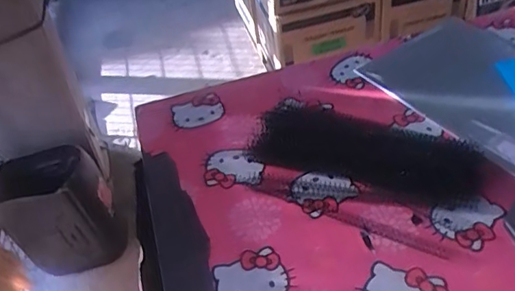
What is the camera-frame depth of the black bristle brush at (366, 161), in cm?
69.0
